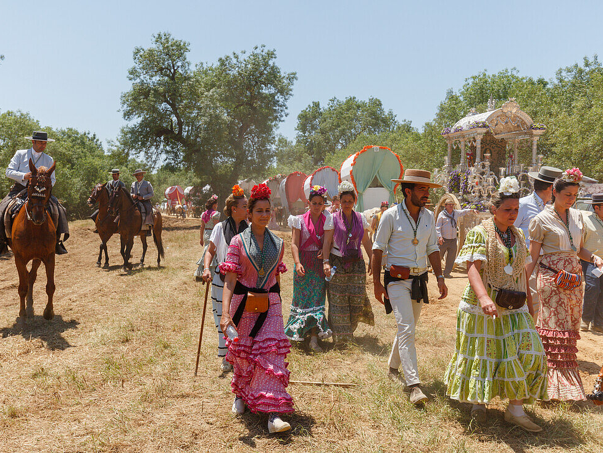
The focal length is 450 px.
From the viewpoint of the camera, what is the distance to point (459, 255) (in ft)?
12.7

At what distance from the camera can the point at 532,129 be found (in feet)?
51.9

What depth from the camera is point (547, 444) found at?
3468 millimetres

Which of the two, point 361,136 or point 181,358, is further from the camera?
point 361,136

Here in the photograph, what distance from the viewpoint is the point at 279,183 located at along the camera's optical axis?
28.8 meters

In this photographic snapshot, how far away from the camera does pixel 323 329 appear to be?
19.4 feet

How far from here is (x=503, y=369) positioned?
3.59 meters

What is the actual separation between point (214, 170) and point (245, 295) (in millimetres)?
27793

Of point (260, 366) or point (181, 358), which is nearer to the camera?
point (260, 366)

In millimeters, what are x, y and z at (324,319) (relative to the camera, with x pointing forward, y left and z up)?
(6025, -313, -1256)

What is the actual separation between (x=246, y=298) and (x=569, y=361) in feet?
10.5

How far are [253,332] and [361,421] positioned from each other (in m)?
1.22

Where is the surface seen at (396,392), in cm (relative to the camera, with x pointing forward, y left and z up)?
(437, -92, -161)

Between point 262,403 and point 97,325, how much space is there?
14.8ft

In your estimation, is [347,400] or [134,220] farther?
[134,220]

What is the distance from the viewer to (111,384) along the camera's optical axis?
15.4ft

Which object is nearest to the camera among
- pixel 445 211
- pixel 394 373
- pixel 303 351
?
pixel 394 373

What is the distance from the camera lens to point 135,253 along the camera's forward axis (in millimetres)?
16221

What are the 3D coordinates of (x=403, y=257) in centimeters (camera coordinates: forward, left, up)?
(435, -99, -30)

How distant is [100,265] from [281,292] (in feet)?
21.3

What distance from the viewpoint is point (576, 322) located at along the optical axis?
4491 mm

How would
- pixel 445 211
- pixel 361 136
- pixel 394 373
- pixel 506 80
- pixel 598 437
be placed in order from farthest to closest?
pixel 361 136 > pixel 506 80 > pixel 445 211 > pixel 394 373 > pixel 598 437

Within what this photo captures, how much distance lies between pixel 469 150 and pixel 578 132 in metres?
8.42
